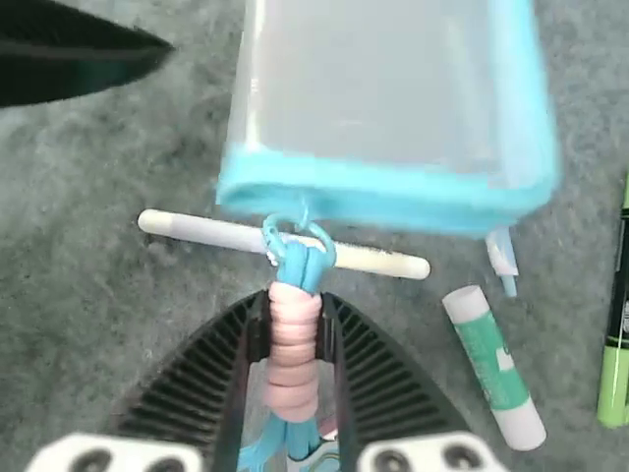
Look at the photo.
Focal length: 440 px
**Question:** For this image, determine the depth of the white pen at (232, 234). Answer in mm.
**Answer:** 214 mm

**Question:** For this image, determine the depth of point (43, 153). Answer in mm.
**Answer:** 213 mm

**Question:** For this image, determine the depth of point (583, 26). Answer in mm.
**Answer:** 247 mm

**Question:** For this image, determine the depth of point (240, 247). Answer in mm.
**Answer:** 218 mm

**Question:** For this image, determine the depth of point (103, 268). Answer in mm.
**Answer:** 213 mm

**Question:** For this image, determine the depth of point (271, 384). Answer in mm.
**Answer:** 133 mm

